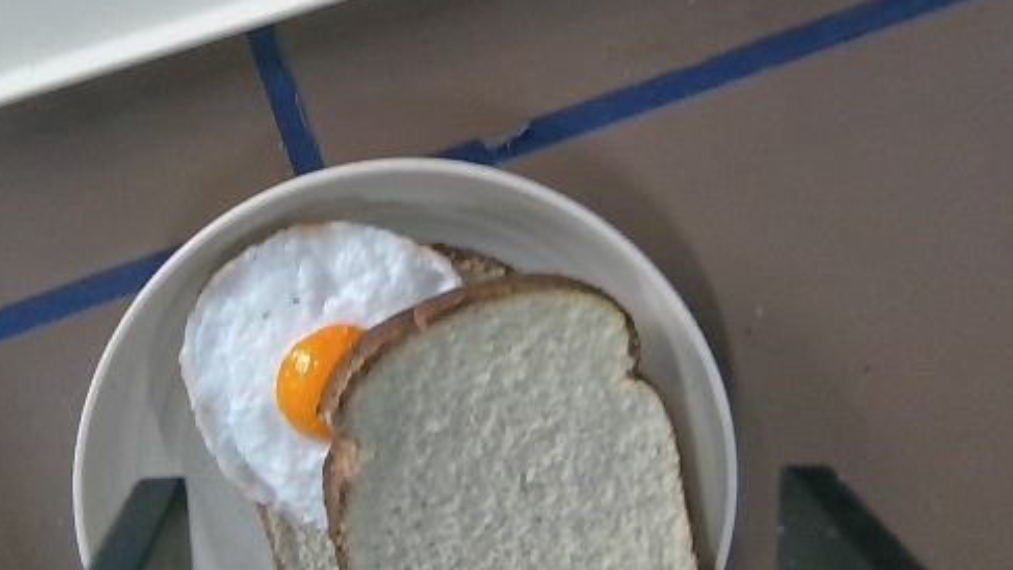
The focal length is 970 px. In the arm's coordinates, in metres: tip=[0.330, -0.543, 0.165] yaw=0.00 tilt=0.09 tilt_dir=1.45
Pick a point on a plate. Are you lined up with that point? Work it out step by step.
Plate: at (136, 429)
Where the gripper would land: (446, 347)
Gap right in the picture ≈ -0.093 m
Gap up in the picture ≈ -0.030 m
Picture right, in the arm's axes = (cos(yaw), sin(yaw)) = (cos(0.00), sin(0.00)) = (1.000, 0.000)
Picture up, in the arm's axes = (-sin(yaw), cos(yaw)) = (0.000, 1.000)
Move = gap right × picture right + gap up × picture up = -0.093 × (1.000, 0.000) + (-0.030) × (0.000, 1.000) = (-0.093, -0.030) m
Goal = tip + move = (0.330, -0.543) + (-0.093, -0.030) = (0.237, -0.573) m
Distance to move = √((-0.093)² + (-0.030)²) = 0.098 m
Lined up (within 0.02 m)? 0.098 ≥ 0.02, so no
